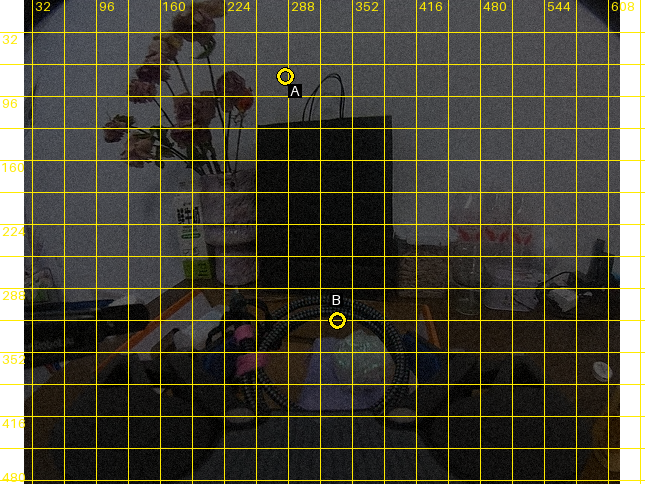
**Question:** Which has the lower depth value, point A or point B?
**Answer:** point B

